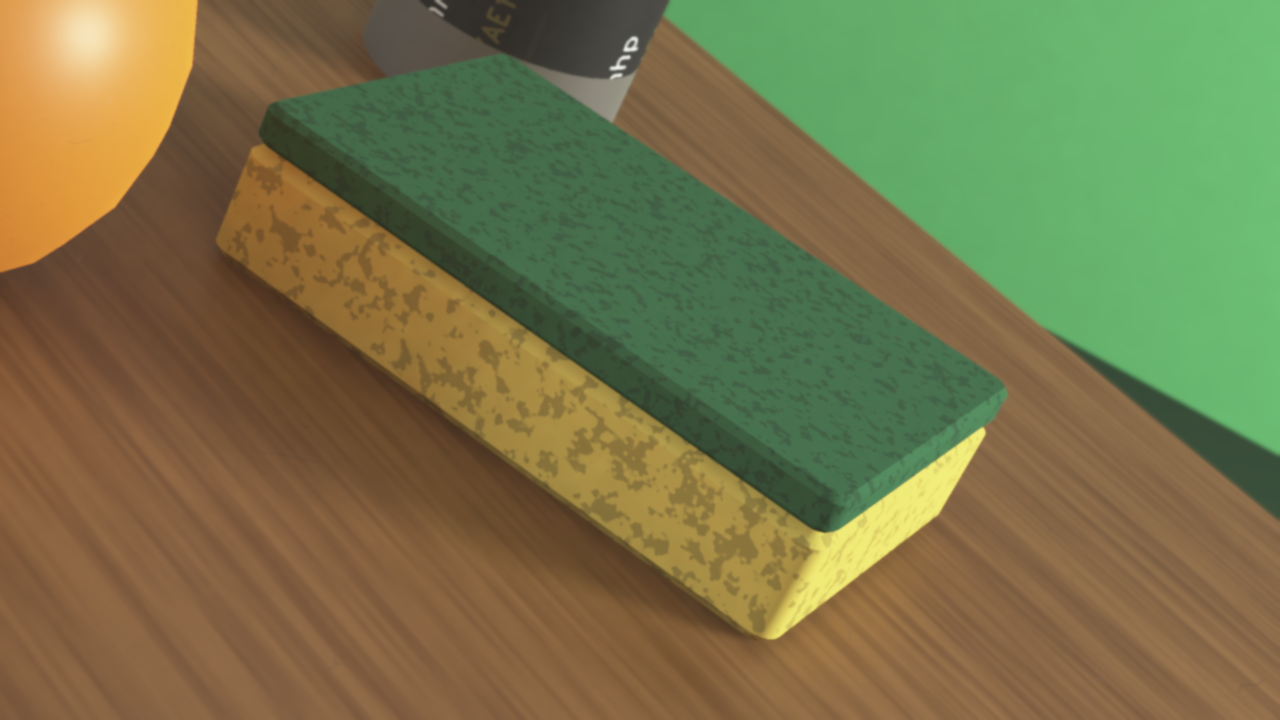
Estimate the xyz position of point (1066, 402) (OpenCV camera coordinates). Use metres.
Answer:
(0.075, 0.007, 0.411)

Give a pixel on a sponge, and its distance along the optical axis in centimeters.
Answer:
[612,330], 30.1 centimeters

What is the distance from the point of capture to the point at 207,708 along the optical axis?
0.24 metres

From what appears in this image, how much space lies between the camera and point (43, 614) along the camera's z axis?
24.6cm

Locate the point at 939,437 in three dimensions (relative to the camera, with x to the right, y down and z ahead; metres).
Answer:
(0.040, 0.010, 0.317)

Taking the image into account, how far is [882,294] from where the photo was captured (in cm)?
41.7

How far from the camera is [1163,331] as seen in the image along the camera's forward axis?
1.25 metres

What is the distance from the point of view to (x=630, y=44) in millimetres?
405

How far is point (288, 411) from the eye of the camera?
300 mm

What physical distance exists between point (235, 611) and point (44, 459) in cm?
3.0

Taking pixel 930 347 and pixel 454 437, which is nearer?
pixel 454 437

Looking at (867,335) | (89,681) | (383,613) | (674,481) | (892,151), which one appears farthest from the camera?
(892,151)

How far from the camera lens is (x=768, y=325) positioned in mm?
323

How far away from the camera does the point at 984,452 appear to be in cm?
37.9

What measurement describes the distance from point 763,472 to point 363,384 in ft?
0.19

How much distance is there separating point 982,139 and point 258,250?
0.95 metres

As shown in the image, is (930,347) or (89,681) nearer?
(89,681)
